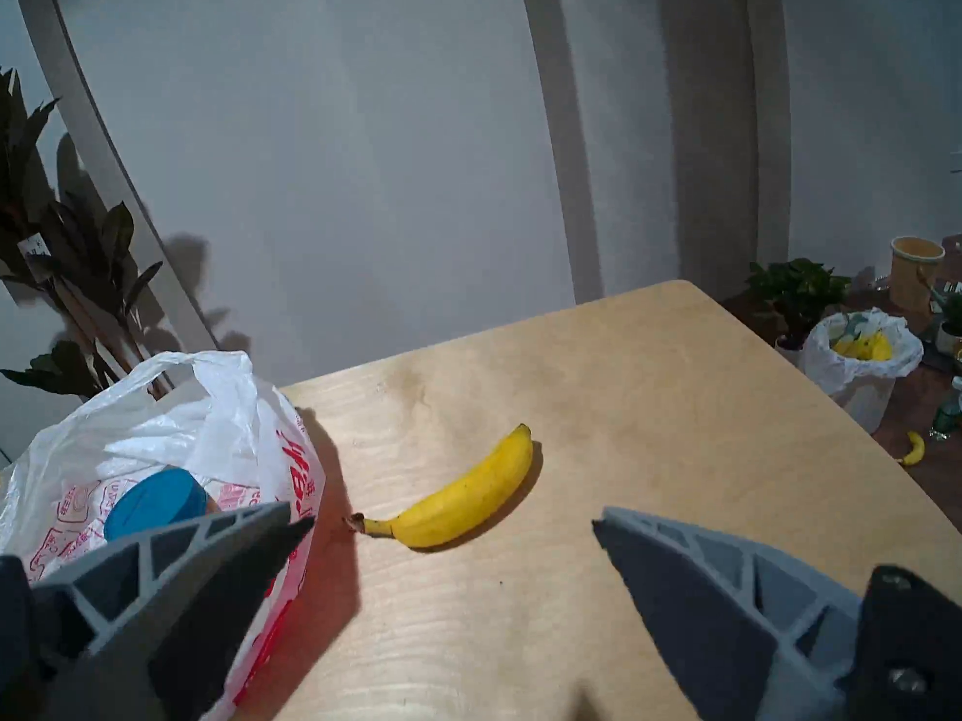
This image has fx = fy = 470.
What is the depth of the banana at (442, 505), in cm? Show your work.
Actual size ≈ 12.1 cm
Opposite edges: (386, 536), (532, 457)
Size in the image = √((532 - 386)² + (536 - 457)²) = 166 px
Distance from the camera = focal length · actual size / size in the image = 470 · 12.1 / 166 = 34.3 cm
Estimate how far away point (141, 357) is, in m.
1.471
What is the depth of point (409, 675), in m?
0.267
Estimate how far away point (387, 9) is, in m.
1.101
